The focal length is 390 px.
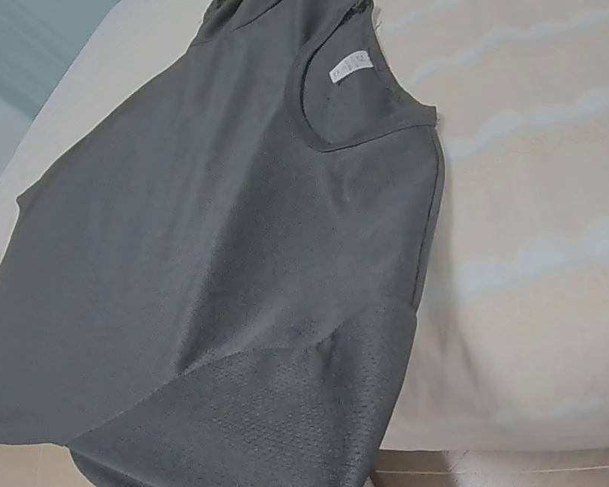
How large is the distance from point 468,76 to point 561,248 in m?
0.131

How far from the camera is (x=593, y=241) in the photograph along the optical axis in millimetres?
140

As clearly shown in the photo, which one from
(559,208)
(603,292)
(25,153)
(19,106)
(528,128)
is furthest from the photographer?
(19,106)

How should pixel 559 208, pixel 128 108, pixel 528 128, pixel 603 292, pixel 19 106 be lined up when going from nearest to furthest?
pixel 603 292, pixel 559 208, pixel 528 128, pixel 128 108, pixel 19 106

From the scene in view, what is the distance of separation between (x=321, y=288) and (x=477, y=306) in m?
0.072

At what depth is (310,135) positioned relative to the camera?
0.248 meters

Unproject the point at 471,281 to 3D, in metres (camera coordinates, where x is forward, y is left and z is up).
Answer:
(0.162, -0.074, -0.015)

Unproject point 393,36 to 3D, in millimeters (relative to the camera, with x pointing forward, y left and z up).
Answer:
(283, -66, 161)

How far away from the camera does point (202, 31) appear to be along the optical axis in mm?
448

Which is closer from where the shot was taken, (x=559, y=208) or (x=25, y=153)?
(x=559, y=208)

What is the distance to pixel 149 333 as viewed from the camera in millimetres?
236

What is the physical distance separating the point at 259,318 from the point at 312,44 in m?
0.242

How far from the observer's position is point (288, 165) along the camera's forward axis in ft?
0.787

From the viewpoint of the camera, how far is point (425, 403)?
0.167 metres

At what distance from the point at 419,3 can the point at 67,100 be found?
88.7 centimetres

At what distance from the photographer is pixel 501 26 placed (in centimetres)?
23.2

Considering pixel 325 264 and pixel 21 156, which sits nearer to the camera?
pixel 325 264

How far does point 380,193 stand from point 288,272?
0.063 meters

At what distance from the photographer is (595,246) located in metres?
0.139

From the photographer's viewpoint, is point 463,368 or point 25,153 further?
point 25,153

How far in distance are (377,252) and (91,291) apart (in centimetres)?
25.1

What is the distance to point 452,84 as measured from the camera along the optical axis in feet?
0.745

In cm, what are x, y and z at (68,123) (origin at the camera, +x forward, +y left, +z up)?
(70.9, 46.7, 25.1)
